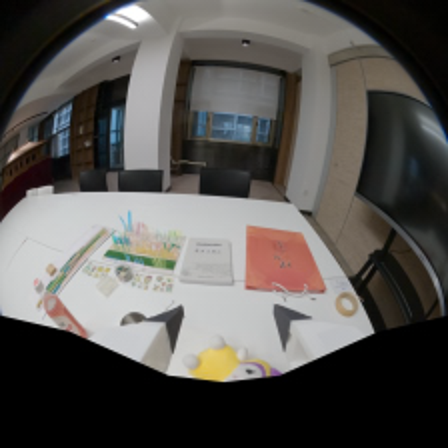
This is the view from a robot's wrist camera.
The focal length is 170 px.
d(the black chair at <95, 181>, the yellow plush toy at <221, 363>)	84.9 inches
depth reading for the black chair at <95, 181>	62.4 inches
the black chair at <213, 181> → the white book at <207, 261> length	50.2 inches
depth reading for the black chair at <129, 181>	57.5 inches
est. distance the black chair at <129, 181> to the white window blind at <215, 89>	152.4 inches
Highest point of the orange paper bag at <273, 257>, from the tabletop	0.8 inches
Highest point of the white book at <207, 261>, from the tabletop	0.7 inches
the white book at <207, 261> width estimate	6.4 inches
